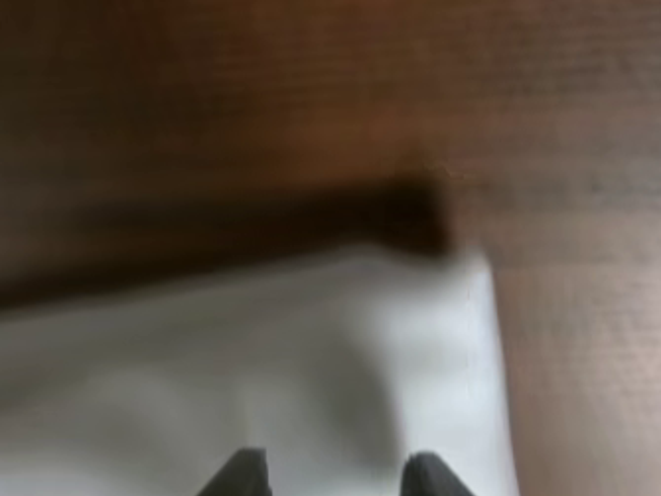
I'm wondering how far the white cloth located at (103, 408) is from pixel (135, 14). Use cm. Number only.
8
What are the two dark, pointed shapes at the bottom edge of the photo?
The gripper's fingertips
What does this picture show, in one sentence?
It is a blurry close-up of something pale with a soft-looking corner on a brown surface, with two dark gripper tips at the bottom edge.
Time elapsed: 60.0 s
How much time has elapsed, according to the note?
60.0 s
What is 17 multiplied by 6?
102
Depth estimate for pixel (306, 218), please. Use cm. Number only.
12
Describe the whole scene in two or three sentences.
A pale, smooth item fills much of the lower part of the view, and a dark shadow runs along its upper edge. Around it is a brown surface with faint streaks, darker at the top left and lighter at the right. Two dark gripper tips poke in from the bottom, and everything is quite out of focus.
